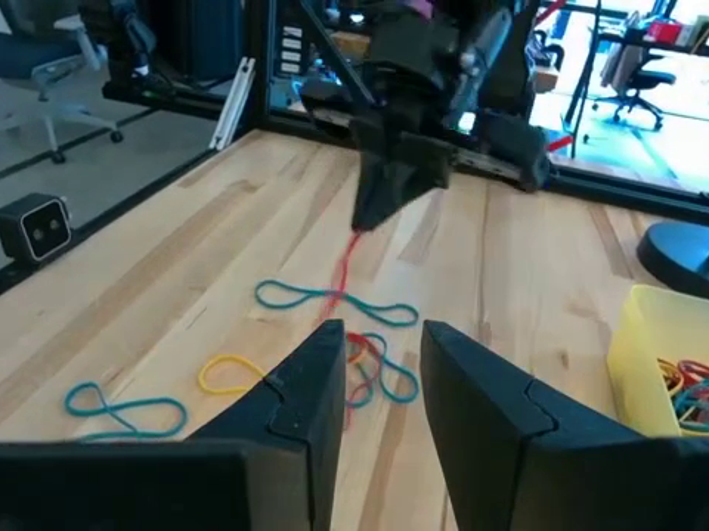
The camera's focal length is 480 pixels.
**Question:** Guess how far pixel [468, 49] is from the lens. (in centimeters) Answer in a sentence.
**Answer:** It's roughly 30.7 centimetres from the lens.

**Question:** What's the distance to pixel [395, 422] from the camera position? (in centimeters) Answer in a sentence.
**Answer:** The camera is 32.7 centimetres from pixel [395, 422].

**Question:** If I drew a straight line from pixel [266, 146] to pixel [479, 272], how long would it be? (in centimeters) Answer in a sentence.
**Answer:** It's about 38.7 centimetres.

**Question:** By what amount is pixel [266, 146] deeper than pixel [504, 481]? (in centimeters) Answer in a sentence.
**Answer:** The gap is 65.0 centimetres.

**Question:** In the actual world, pixel [395, 422] is how far from pixel [485, 338]? (in centimeters) Tell me briefly.
**Answer:** Roughly 12.8 centimetres.

**Question:** Check whether pixel [37, 70] lies at a greater depth than pixel [479, 272].
**Answer:** Yes

